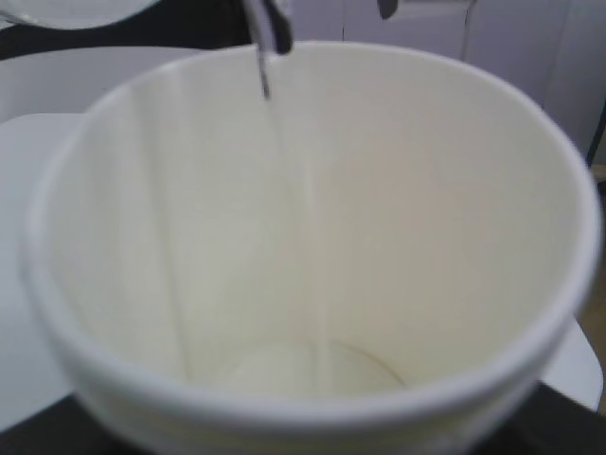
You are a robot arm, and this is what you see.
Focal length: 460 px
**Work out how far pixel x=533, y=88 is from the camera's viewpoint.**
The camera is 1601 millimetres from pixel x=533, y=88.

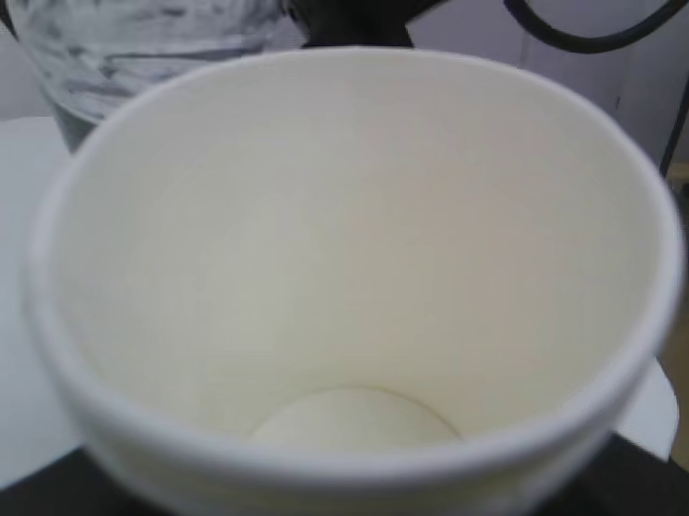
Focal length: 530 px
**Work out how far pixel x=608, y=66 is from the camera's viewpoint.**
The camera is 1552 millimetres from pixel x=608, y=66.

